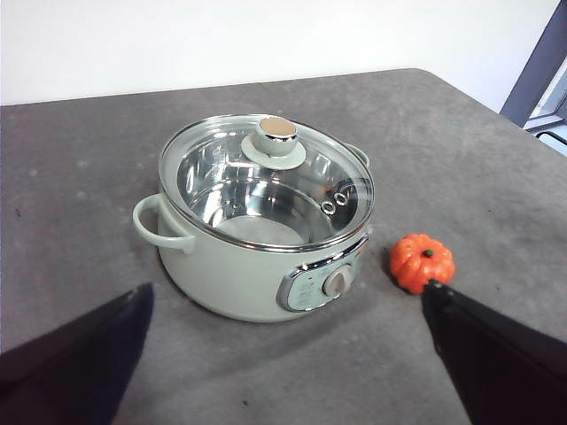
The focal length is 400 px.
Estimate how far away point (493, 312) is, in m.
0.107
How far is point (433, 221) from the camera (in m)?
0.655
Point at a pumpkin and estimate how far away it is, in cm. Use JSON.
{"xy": [420, 258], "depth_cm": 50.7}
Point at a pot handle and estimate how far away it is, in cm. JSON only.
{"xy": [178, 243], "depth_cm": 37.6}
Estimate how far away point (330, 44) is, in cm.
98.5
